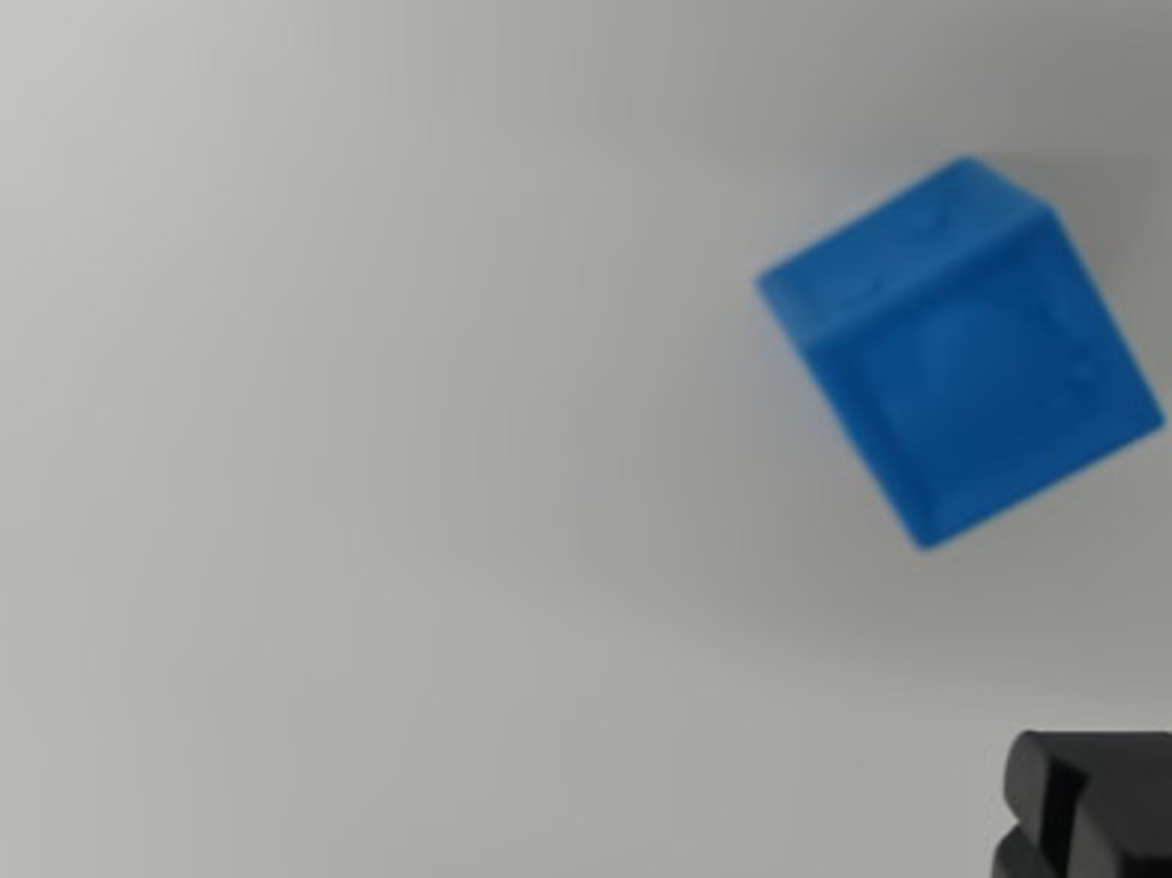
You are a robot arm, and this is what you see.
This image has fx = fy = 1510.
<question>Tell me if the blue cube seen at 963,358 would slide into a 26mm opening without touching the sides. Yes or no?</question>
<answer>no</answer>
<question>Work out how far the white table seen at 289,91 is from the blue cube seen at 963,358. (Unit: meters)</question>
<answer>About 0.154m.</answer>
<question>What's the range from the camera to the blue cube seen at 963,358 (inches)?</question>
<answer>About 11.9in from the camera.</answer>
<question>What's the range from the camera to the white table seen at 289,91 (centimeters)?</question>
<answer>I'd estimate 33.7cm.</answer>
